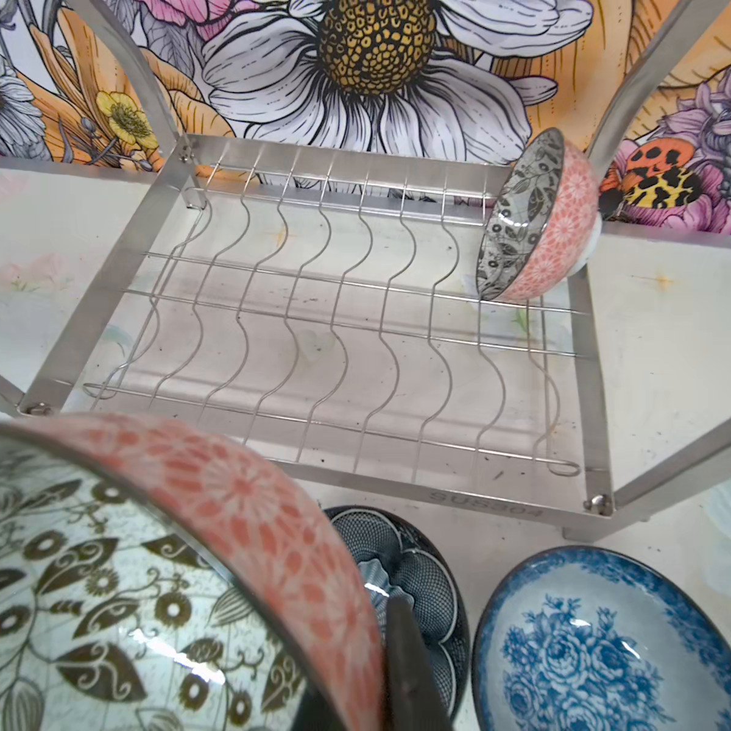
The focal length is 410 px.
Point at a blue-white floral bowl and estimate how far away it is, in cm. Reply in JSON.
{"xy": [598, 648], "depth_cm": 22.6}
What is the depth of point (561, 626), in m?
0.231
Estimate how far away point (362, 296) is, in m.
0.384
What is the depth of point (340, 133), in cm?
42.5
